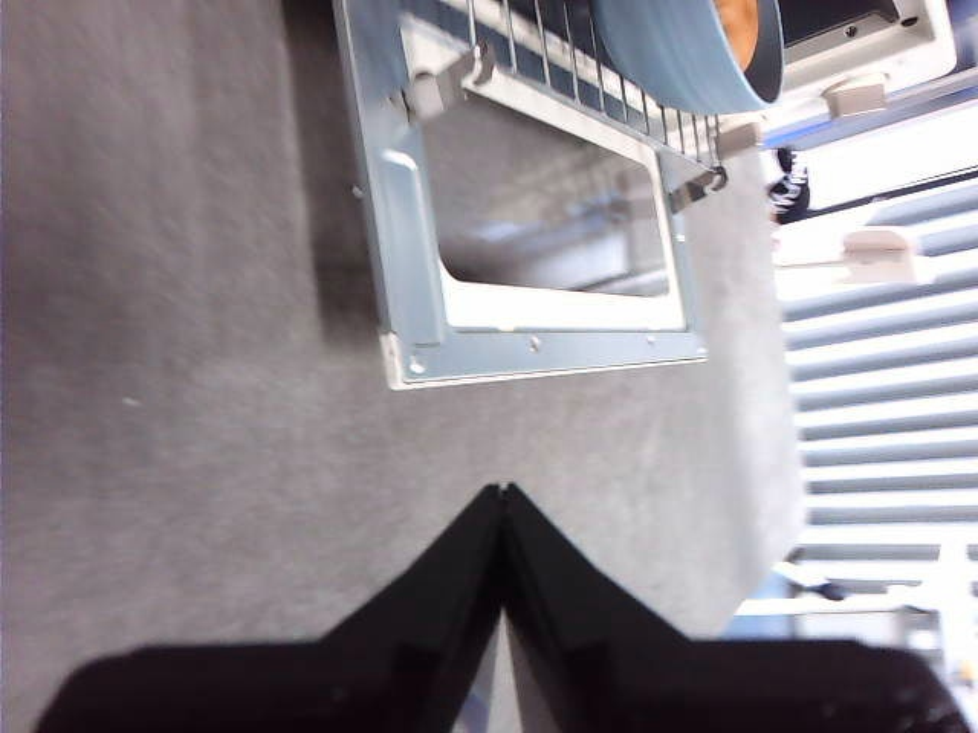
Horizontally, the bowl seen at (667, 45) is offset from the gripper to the right.
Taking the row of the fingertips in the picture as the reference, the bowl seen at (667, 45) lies above it.
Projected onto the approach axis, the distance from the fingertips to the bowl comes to 214 millimeters.
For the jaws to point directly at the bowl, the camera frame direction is up.
